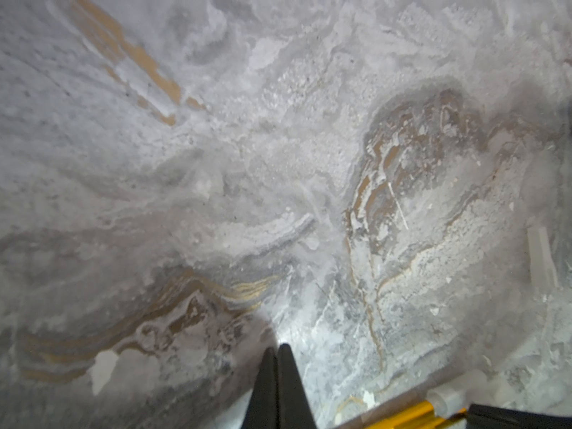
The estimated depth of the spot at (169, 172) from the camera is 0.080 metres.
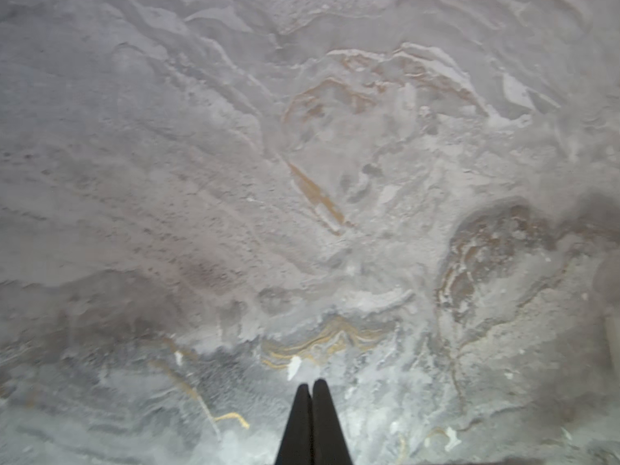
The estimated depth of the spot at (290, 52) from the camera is 0.172 metres.
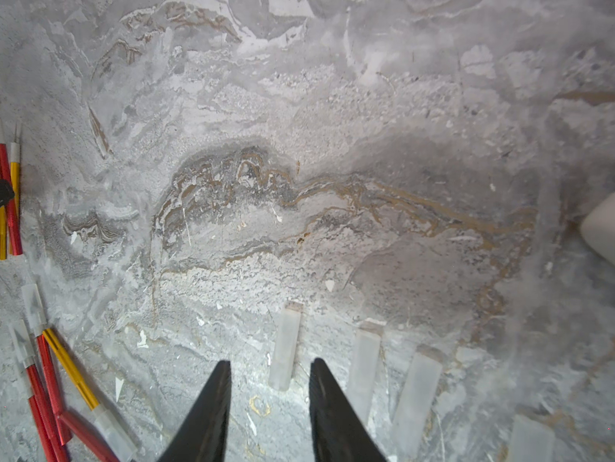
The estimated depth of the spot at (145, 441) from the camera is 0.190 metres.
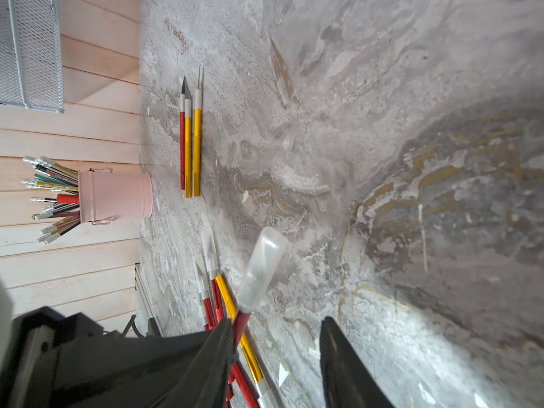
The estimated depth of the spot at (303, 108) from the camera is 0.143 metres.
